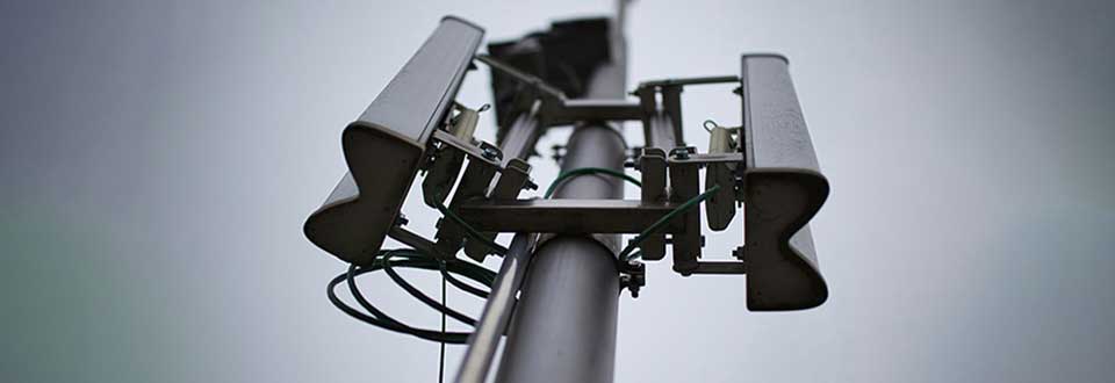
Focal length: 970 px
Input: what is distance of the curved antenna housing located at <777, 192> to the camera
In cm, please.
Output: 100.2 centimeters
Input: What distance separates point <774, 261> from the camera in cm?
Output: 107.3 centimeters
Input: what is distance between point <509, 171> and the curved antenna housing located at <777, 192>
In cm, please.
Output: 32.7 centimeters
Input: how far away is point <503, 204> from point <775, 282>
In cm, please.
Output: 33.1 centimeters
Input: What depth would a depth sensor at the camera report for point <509, 171> in cm?
Output: 115.9 centimeters
Input: What is the distance between the camera and point <503, 204> in cm?
Output: 116.5 centimeters
